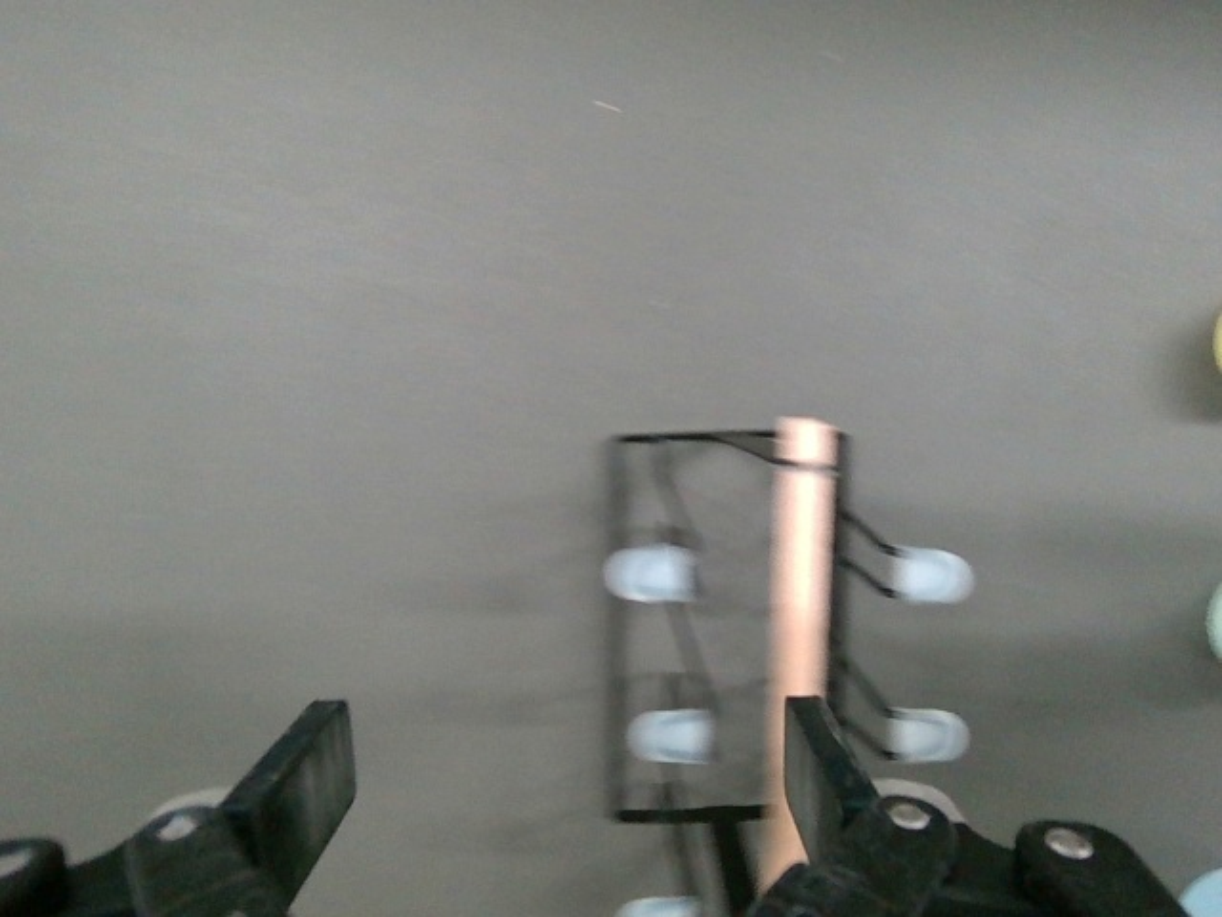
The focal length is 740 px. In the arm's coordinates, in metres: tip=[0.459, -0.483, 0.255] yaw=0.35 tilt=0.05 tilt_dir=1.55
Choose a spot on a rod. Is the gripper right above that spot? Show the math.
Rod: at (806, 574)
Where the gripper would land: (592, 554)
Error right in the image ~ 0.077 m
Error up in the image ~ 0.020 m (as if seen from straight overhead; perspective puts the point's pixel below the landing spot)
Image right, in the arm's axes = (cos(yaw), sin(yaw)) = (cos(0.35), sin(0.35)) = (0.939, 0.343)
Image up, in the arm's axes = (-sin(yaw), cos(yaw)) = (-0.343, 0.939)
Move = error right * image right + error up * image up = 0.077 * (0.939, 0.343) + 0.020 * (-0.343, 0.939) = (0.065, 0.045) m
Goal = tip + move = (0.459, -0.483) + (0.065, 0.045) = (0.524, -0.438) m
Length of the move = sqrt(0.065**2 + 0.045**2) = 0.079 m
Lined up (within 0.02 m)? 0.079 >= 0.02, so no
